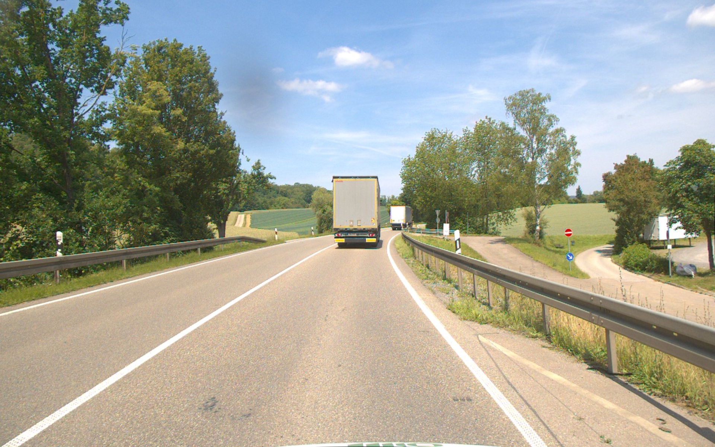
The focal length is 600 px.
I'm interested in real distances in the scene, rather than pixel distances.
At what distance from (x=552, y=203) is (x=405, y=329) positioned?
56683mm

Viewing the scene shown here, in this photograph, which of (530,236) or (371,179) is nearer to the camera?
(371,179)

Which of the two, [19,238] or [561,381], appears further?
[19,238]

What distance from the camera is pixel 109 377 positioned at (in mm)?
5940

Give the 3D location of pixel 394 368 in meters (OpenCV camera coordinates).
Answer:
(0.33, 1.50, 6.37)

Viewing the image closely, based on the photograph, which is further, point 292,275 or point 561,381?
point 292,275

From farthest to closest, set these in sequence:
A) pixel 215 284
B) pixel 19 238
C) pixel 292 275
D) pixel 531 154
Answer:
pixel 531 154 > pixel 19 238 > pixel 292 275 > pixel 215 284

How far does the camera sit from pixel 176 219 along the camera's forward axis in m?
30.8

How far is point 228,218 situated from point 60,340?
5767 cm

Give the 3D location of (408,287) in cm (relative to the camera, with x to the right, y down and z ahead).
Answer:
(108, 153, 1430)

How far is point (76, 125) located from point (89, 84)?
3.05 metres

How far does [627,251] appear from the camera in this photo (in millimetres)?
48584

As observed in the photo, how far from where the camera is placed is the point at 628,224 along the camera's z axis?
5832 centimetres

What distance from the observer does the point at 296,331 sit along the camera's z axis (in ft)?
27.9

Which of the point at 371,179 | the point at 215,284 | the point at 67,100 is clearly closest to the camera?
the point at 215,284

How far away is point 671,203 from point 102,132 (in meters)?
36.0

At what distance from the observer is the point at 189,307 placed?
1092 cm

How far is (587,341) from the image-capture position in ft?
23.1

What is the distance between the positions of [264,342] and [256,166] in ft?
183

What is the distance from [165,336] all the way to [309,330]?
197cm

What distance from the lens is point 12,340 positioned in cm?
803

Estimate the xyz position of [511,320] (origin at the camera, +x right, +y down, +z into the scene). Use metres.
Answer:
(2.23, 1.45, 9.06)

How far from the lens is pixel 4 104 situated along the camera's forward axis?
20.5 meters
